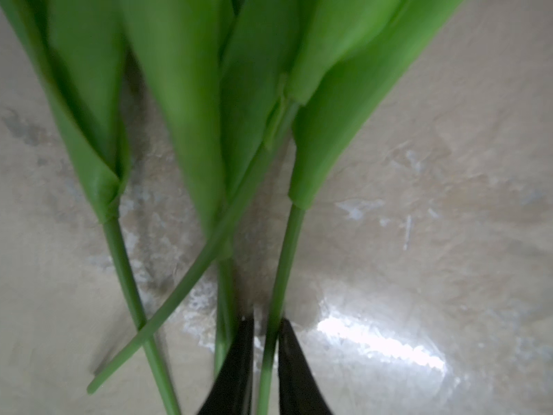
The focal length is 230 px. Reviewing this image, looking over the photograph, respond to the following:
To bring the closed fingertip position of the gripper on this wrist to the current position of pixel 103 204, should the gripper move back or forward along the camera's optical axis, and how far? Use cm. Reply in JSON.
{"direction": "back", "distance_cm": 2.2}

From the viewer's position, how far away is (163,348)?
106 millimetres

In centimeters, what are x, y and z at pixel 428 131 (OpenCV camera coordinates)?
(4.8, -2.3, 7.6)

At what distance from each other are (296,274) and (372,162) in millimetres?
47

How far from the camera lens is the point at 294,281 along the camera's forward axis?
92 millimetres

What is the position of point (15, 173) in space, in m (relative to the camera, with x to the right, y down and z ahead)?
(-0.107, -0.013, 0.089)

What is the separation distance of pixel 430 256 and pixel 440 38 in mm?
65

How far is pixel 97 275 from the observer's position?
0.323 ft

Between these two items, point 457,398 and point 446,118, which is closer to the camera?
point 446,118

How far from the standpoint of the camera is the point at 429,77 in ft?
0.236

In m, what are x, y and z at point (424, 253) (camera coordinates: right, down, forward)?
(0.052, 0.015, 0.086)

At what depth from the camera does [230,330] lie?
94mm

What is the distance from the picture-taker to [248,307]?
0.317ft

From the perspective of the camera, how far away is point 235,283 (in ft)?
0.308

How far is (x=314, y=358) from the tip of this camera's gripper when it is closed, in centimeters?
2.5

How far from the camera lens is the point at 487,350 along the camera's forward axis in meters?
0.095

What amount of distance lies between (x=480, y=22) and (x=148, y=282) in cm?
14.0

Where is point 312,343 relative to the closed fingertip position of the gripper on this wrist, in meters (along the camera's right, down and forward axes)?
(0.020, 0.005, 0.004)

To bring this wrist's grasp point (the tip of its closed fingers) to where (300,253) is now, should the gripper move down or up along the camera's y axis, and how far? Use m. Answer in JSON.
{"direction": "up", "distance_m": 0.032}

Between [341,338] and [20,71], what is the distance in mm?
155

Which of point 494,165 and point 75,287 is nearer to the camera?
point 494,165

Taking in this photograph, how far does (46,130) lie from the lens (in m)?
0.083

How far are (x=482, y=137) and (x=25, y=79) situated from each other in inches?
6.21

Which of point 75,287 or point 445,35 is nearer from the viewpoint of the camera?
point 445,35

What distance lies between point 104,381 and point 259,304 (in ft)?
0.295
